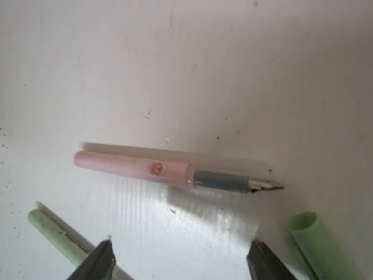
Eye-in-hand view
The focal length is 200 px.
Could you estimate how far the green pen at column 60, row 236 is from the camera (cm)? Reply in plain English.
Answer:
15.0 centimeters or so.
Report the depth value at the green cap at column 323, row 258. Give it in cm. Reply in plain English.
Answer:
8.5 centimeters, roughly.
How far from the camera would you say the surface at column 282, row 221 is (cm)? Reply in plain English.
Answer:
Estimated at 9.8 centimeters.
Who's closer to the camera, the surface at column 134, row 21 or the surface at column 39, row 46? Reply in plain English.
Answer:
The surface at column 134, row 21, by the look of it.
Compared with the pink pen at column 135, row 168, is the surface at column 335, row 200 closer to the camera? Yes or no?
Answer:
Yes.
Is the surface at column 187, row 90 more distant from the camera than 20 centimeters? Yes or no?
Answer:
No.
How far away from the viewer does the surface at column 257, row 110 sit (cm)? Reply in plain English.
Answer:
9.2 centimeters from the camera.
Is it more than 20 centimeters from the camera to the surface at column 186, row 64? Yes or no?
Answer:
No.
